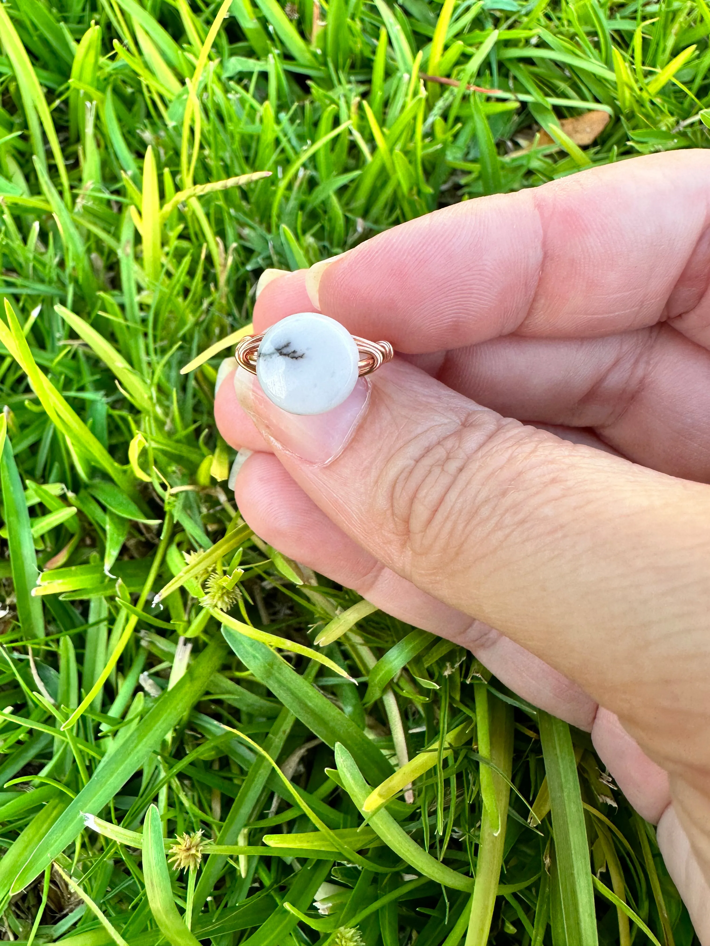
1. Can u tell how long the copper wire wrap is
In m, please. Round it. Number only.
0.02
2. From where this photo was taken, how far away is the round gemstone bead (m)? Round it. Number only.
0.12
